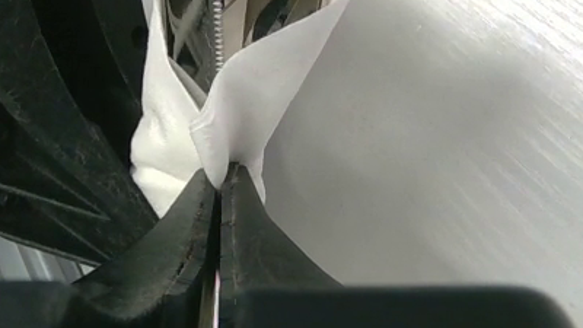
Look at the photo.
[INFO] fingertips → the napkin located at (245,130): 2 centimeters
